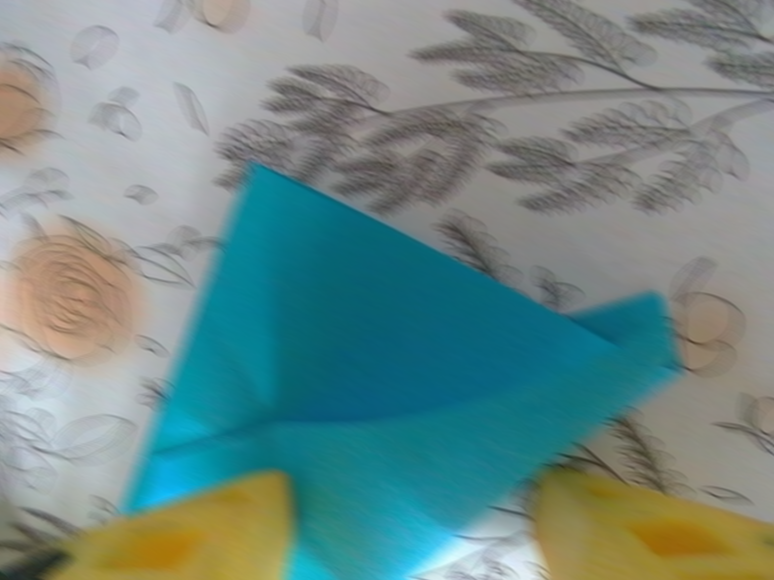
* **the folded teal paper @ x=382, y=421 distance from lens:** 90 mm
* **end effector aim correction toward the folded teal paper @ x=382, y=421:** 6 mm left; 15 mm up
